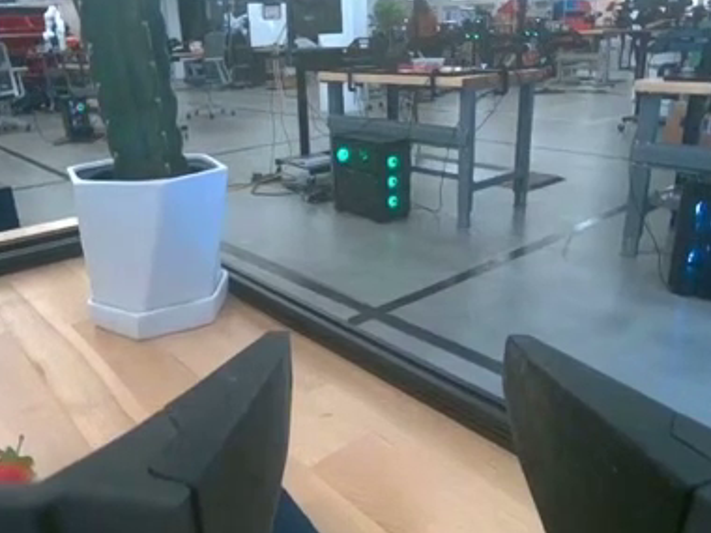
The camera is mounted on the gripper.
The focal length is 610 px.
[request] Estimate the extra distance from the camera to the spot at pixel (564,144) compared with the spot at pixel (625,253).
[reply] Depth difference is 1.70 metres.
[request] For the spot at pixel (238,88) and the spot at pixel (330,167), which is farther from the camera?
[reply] The spot at pixel (238,88) is the farther one.
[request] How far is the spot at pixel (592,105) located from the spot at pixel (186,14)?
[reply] Straight line: 2.91 metres.
